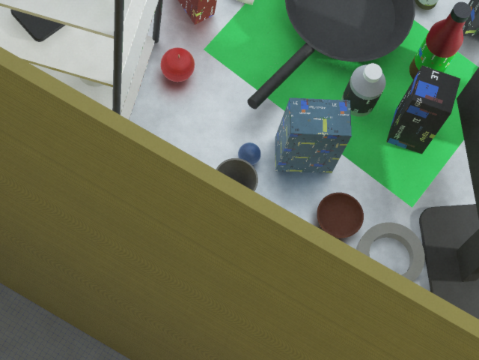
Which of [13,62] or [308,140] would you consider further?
[308,140]

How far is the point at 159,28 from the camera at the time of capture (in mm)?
1994

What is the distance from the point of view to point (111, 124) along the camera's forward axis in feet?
4.50

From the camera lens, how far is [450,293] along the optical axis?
1.93m

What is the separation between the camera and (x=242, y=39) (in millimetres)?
2067

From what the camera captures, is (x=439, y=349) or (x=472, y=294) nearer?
(x=439, y=349)

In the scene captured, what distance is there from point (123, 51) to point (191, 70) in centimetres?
32.1

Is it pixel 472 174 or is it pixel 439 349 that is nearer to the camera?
pixel 439 349

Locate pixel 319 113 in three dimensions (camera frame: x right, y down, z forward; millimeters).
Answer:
(129, -107, 1843)

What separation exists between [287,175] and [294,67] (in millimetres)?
190

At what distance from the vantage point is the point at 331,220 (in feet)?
6.44

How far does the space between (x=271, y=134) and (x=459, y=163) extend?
340mm

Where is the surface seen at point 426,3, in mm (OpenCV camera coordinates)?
(345, -326, 2110)

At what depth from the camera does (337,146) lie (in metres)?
1.88

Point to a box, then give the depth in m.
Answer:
(423,109), 1.876 m

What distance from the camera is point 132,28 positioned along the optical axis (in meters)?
1.70

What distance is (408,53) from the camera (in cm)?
209.5

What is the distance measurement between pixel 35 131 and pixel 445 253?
0.78 m
